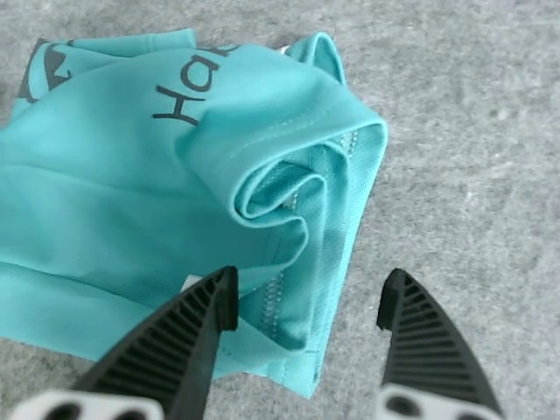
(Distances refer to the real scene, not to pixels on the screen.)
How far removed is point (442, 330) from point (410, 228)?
7.7 centimetres

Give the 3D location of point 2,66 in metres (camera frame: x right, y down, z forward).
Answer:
(-0.155, -0.078, 0.213)

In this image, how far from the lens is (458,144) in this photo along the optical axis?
0.169 m

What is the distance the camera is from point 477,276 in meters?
0.162

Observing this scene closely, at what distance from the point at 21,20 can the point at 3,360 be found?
0.180 meters

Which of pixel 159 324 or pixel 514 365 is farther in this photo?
pixel 514 365

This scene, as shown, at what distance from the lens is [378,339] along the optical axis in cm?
16.5

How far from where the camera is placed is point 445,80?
173 mm

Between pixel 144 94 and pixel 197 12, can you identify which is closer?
pixel 144 94

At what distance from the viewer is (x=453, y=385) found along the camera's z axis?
0.081 m

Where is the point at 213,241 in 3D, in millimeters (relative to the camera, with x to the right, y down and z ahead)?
(-27, 11, 144)

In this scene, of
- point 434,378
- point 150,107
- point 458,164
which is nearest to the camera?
point 434,378

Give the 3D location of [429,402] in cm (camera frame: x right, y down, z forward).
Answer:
(2.7, 3.6, 7.5)

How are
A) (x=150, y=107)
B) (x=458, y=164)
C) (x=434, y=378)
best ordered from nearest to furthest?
1. (x=434, y=378)
2. (x=150, y=107)
3. (x=458, y=164)

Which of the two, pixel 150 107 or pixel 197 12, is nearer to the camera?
pixel 150 107

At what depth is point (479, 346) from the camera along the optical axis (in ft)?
0.521

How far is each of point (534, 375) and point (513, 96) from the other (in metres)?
0.114

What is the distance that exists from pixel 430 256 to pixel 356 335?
45 mm

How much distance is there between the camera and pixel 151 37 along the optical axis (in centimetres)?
18.0

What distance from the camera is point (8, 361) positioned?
0.191m

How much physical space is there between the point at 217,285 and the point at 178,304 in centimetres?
1.4

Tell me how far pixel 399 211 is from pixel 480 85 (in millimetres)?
65

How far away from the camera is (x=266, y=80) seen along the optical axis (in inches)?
5.23
